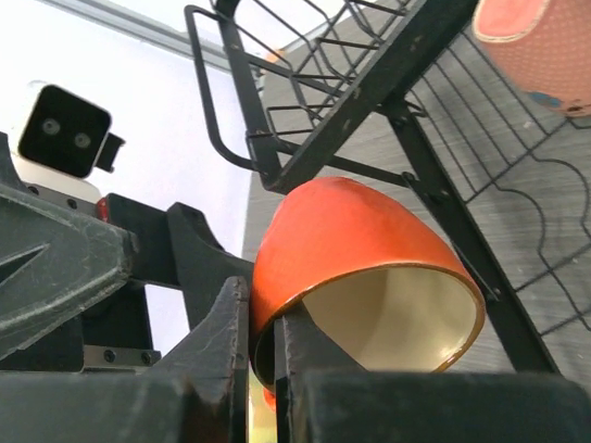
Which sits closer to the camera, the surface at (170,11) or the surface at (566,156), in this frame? the surface at (566,156)
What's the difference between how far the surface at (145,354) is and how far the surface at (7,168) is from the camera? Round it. 5 cm
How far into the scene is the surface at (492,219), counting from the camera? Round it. 40 cm
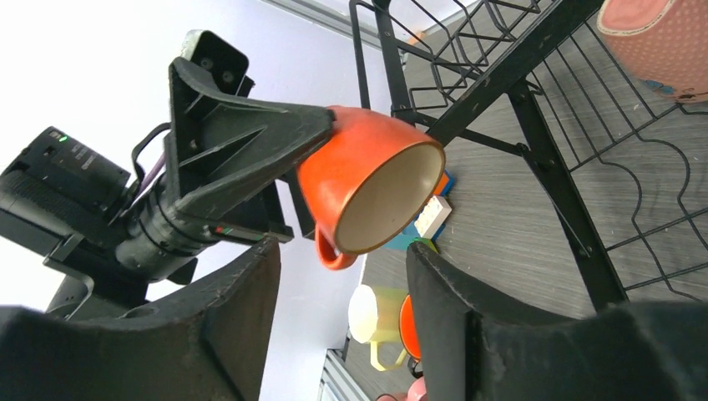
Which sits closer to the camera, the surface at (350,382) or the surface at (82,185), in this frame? the surface at (82,185)
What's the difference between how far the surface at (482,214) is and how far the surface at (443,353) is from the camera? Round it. 41 cm
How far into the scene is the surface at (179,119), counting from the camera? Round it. 19 cm
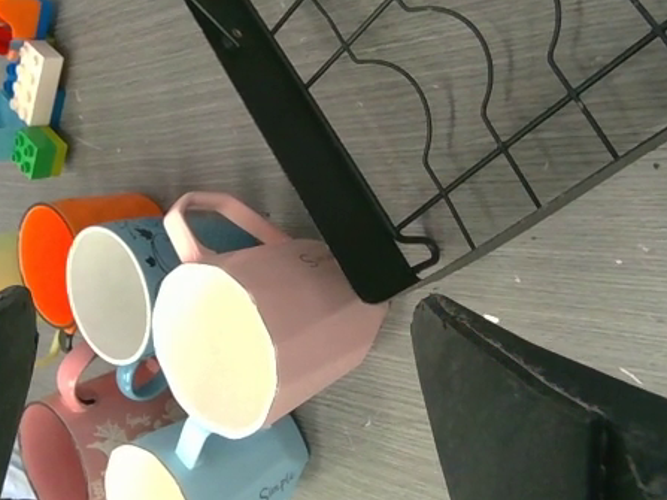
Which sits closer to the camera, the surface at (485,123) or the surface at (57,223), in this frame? the surface at (485,123)
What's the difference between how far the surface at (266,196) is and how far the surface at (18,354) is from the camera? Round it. 28 cm
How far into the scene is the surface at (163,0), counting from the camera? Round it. 43 cm
